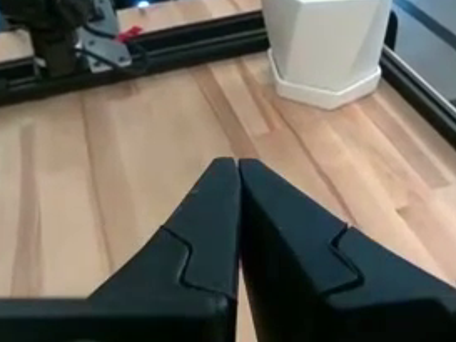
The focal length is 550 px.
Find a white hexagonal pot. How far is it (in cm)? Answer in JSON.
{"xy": [326, 29], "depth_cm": 53.6}
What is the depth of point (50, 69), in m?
0.644
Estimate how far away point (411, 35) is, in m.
2.278
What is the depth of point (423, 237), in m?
0.453
